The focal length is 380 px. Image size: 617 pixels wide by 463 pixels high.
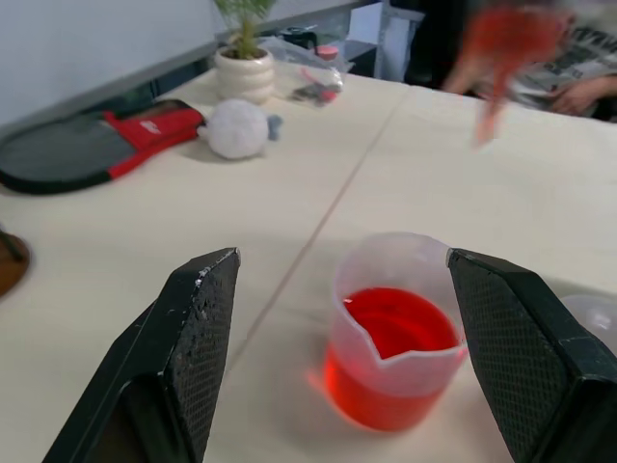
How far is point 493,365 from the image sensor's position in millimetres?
79

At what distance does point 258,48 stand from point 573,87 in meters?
0.883

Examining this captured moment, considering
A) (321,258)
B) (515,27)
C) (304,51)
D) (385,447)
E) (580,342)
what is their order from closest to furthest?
(580,342) → (515,27) → (385,447) → (321,258) → (304,51)

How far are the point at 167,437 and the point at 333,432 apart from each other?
0.214m

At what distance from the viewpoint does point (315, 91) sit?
66.6cm

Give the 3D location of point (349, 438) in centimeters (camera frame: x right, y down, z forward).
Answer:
(2.7, 13.3, 24.7)

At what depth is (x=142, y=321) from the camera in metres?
0.068

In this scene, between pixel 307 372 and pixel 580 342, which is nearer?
pixel 580 342

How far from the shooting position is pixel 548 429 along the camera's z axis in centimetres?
6.2

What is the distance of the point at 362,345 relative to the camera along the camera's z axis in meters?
0.206

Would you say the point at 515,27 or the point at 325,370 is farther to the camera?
the point at 325,370

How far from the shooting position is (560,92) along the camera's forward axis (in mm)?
1038

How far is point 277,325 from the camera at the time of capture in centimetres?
30.9

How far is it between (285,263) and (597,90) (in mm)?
1089

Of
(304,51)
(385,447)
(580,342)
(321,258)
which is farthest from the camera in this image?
(304,51)

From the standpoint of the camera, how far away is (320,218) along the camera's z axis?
0.419 metres

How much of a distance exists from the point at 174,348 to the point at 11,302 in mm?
345

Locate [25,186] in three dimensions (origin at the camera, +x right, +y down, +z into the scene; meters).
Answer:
(-0.320, -0.054, 0.424)

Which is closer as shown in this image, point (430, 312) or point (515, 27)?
point (515, 27)

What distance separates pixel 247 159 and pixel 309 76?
0.896ft

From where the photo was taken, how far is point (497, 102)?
0.594 ft

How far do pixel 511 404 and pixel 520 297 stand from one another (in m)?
0.021

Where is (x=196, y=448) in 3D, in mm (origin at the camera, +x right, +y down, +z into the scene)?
(-20, 38, 67)
